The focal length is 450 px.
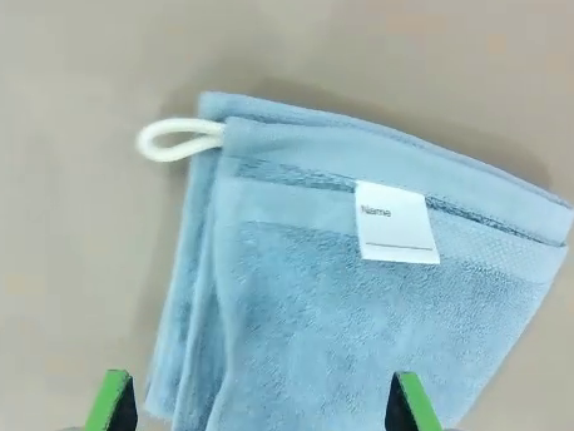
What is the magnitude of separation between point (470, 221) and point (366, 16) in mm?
93

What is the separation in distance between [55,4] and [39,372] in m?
0.201

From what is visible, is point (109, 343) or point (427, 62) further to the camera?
point (109, 343)

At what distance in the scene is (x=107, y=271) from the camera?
0.202 meters

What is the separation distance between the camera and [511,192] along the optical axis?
0.181 metres

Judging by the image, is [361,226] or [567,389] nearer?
[361,226]

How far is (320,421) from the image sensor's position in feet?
0.693

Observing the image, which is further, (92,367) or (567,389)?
(567,389)

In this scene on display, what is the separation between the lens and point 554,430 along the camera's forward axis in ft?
0.914

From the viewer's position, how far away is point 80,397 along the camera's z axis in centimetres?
23.7

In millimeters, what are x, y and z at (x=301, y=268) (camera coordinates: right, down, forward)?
(6, 22, 185)

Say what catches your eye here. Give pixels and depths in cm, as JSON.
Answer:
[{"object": "white label", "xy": [395, 223], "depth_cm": 17.6}]

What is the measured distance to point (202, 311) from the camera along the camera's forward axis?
194 millimetres

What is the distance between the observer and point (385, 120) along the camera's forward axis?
18.0 centimetres

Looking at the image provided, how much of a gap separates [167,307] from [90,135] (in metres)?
0.087

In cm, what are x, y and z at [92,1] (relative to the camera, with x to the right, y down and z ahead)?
(-7.4, -8.4, 15.2)

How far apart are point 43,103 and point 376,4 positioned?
14.0cm

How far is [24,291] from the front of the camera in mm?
205
